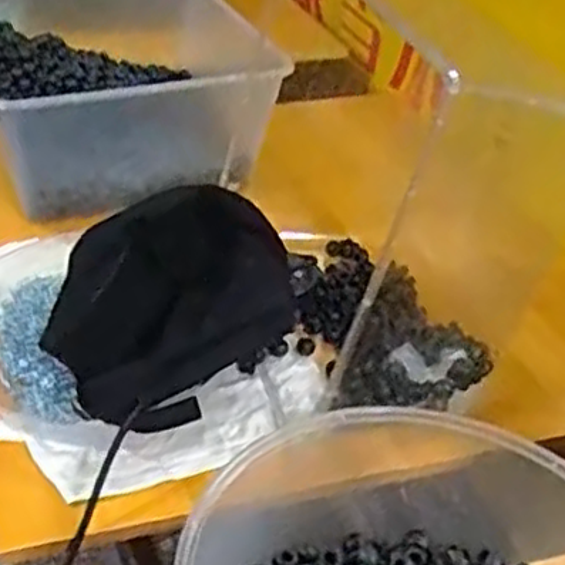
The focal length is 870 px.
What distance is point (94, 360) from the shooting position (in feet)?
1.954

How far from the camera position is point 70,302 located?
59.0cm

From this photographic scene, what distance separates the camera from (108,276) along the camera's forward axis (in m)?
0.597

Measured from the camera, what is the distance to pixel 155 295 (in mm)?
608

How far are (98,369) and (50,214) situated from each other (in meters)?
0.349

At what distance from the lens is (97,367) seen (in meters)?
0.595

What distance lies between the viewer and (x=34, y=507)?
585 mm

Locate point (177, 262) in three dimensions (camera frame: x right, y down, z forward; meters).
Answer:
(-0.074, -0.014, 0.609)

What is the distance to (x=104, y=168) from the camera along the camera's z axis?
89.7 cm

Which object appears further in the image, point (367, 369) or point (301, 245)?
point (301, 245)

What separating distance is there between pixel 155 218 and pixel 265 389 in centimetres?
17.7

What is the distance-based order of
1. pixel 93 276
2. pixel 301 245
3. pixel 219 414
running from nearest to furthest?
pixel 93 276
pixel 219 414
pixel 301 245

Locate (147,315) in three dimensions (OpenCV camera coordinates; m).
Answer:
(-0.096, 0.023, 0.608)

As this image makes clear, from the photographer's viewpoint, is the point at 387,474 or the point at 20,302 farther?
the point at 20,302

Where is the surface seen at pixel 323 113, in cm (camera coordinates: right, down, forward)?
(5.0, -21.2, 112.0)

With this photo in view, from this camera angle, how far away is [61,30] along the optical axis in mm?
1033

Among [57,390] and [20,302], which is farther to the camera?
[20,302]

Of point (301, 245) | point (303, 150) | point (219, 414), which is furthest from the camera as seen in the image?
point (303, 150)

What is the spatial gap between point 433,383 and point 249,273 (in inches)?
6.66

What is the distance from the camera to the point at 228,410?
66.8cm

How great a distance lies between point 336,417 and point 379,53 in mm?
840

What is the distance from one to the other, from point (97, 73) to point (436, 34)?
42.2 centimetres

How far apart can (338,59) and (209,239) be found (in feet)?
2.231
